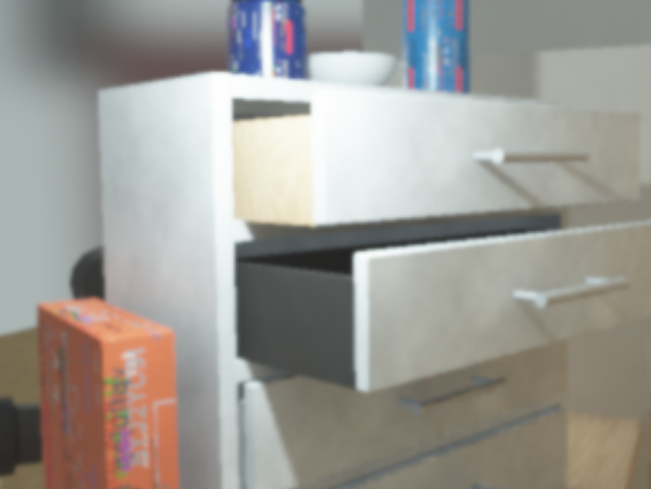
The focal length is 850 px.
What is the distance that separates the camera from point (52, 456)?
77.5cm

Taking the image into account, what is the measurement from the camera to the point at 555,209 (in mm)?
980

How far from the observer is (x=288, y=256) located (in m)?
0.772

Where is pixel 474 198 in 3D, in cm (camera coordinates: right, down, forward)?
(12.7, -3.9, 71.6)

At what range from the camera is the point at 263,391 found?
2.271 feet

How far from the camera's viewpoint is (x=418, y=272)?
2.006 ft

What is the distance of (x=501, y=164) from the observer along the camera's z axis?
73.8 centimetres

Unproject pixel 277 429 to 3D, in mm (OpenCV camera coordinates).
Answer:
(-39, 152, 704)

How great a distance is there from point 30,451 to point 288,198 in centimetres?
46.8

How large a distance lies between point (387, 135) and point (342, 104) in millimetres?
51

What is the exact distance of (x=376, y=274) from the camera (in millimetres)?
582

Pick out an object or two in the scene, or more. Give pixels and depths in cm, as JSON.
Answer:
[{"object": "jar", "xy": [266, 30], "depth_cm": 75.8}, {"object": "bowl", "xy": [351, 68], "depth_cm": 82.6}]

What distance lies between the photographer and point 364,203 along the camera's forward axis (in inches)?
24.77

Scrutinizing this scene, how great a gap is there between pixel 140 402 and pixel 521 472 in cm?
48.7
